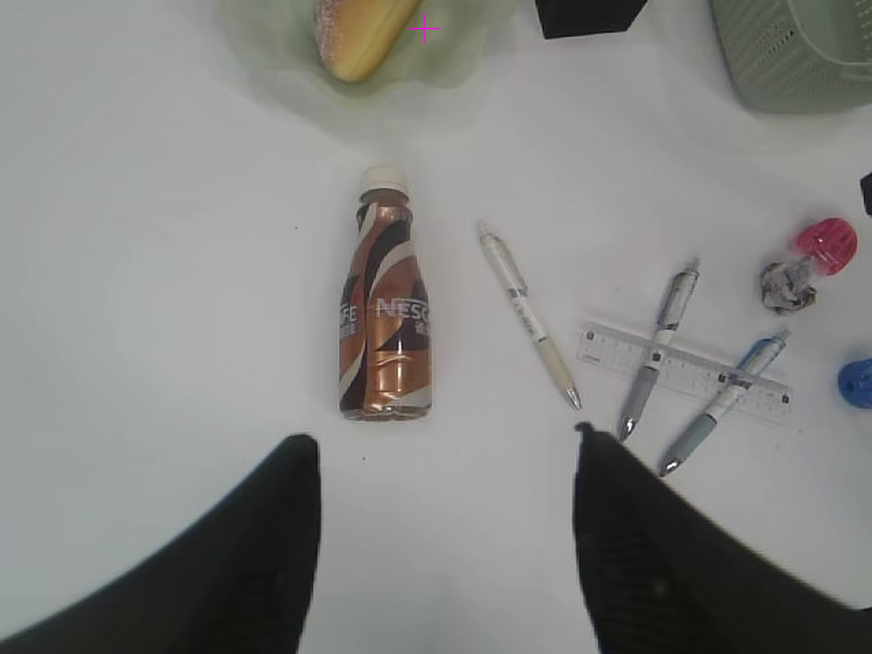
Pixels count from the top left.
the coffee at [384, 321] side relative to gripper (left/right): Left
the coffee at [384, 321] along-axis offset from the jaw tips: 10.6 in
